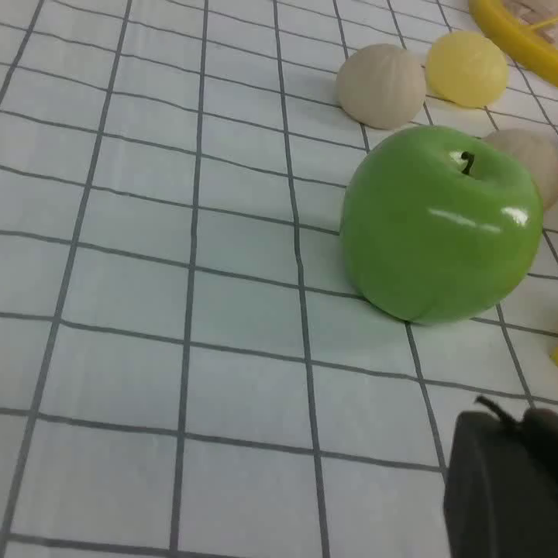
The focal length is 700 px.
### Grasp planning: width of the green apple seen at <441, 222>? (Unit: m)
0.077 m

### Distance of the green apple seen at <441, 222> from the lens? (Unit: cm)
26.1 cm

